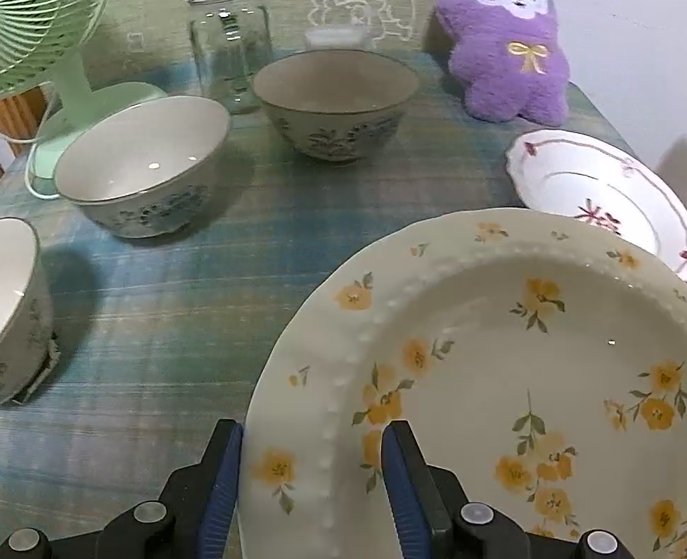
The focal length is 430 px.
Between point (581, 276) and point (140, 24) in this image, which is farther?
point (140, 24)

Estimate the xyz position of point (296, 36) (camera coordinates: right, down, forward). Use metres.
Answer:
(-0.052, -0.299, 0.470)

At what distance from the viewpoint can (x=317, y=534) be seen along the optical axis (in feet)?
0.31

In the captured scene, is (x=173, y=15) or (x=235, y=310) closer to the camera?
(x=235, y=310)

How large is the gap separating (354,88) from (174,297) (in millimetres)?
226

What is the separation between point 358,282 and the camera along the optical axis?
145 mm

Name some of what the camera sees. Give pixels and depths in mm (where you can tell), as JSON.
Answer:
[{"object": "glass jar", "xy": [230, 36]}, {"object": "purple plush bunny", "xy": [506, 31], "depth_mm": 353}]

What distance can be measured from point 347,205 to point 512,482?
0.23m

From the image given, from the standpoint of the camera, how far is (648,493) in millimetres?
114

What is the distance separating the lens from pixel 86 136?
0.885 ft

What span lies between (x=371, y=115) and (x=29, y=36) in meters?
0.27

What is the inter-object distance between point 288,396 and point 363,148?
8.97 inches

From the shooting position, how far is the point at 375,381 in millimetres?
134

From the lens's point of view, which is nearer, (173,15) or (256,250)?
(256,250)

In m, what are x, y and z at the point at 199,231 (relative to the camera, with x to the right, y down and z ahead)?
(-0.103, -0.036, 0.297)

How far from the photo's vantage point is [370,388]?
0.13m

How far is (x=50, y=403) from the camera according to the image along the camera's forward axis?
208mm

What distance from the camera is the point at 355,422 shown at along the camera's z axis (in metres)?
0.12
